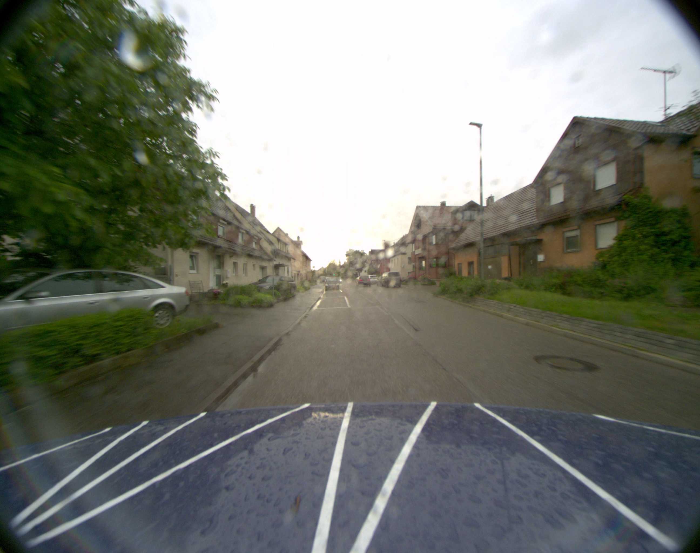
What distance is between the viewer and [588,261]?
11795 millimetres

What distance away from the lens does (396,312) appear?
1086 cm

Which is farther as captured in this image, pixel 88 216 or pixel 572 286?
pixel 572 286

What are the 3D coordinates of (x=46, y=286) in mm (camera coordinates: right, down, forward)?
(-5038, 120, 4062)

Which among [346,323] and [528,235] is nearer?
[346,323]

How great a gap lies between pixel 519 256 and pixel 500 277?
101 inches

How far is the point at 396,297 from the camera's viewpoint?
680 inches

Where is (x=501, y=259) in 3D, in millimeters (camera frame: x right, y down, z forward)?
(10980, -1429, 17932)

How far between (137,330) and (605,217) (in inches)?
667

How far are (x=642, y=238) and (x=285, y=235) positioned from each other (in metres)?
43.5

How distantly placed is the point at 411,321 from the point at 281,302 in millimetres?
8430

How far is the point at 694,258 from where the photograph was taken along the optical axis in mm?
9857

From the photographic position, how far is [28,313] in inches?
148

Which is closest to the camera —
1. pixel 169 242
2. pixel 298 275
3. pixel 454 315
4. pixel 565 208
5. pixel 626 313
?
pixel 169 242

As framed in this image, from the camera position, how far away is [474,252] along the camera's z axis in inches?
847

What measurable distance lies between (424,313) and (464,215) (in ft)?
81.6

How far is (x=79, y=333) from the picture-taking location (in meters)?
3.43

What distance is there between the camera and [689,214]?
981cm

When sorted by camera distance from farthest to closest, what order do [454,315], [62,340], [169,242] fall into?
1. [454,315]
2. [169,242]
3. [62,340]

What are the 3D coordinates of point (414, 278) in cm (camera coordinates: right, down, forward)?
(941, -15, 3633)

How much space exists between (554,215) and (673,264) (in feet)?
16.9

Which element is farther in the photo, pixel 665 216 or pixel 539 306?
pixel 665 216

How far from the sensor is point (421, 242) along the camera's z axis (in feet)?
113
